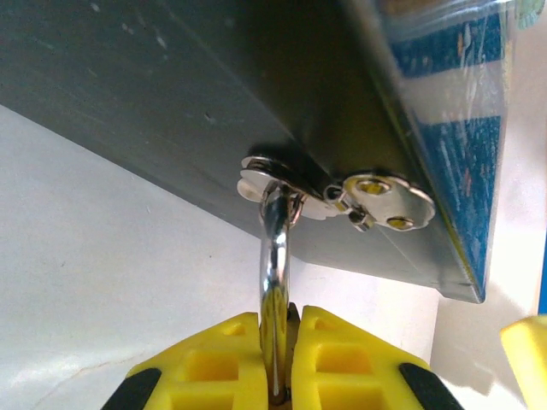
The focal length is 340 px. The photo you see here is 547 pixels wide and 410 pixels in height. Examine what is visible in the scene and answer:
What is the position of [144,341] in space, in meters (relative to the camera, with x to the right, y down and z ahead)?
(-0.045, 0.047, 0.114)

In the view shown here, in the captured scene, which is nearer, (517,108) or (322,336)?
(322,336)

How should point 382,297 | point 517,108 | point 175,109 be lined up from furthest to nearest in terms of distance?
point 517,108 → point 382,297 → point 175,109

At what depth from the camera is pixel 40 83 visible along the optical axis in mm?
65

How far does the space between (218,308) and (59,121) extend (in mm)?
93

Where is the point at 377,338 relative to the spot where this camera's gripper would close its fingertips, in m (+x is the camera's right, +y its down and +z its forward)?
(0.021, -0.005, -0.020)

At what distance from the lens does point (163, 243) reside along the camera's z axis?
0.117 meters

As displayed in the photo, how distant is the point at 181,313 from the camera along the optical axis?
0.412 ft

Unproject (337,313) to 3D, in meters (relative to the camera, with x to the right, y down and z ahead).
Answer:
(0.044, 0.077, 0.234)

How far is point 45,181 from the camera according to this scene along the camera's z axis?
87 millimetres

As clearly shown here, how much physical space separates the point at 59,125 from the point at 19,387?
68 mm

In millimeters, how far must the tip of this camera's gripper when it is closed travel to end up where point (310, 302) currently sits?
114

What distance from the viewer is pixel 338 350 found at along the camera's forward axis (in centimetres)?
7.1

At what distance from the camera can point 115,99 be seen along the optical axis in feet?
0.209

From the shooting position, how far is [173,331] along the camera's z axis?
0.405ft

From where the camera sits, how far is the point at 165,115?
2.55 inches

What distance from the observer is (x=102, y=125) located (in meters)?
0.077

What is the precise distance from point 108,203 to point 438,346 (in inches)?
24.62

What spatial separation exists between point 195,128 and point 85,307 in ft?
0.222

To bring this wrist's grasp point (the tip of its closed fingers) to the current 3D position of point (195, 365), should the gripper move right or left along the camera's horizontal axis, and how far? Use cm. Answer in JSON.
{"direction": "left", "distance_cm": 1.7}

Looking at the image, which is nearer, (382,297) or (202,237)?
(202,237)

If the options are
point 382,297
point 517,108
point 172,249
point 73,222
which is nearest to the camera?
point 73,222

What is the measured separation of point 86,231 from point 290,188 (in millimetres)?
64

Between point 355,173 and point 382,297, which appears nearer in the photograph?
point 355,173

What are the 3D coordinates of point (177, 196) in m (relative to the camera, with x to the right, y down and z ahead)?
(-0.034, -0.002, 0.119)

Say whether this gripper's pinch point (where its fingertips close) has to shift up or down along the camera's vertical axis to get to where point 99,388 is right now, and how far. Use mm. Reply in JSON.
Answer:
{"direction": "down", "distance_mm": 23}
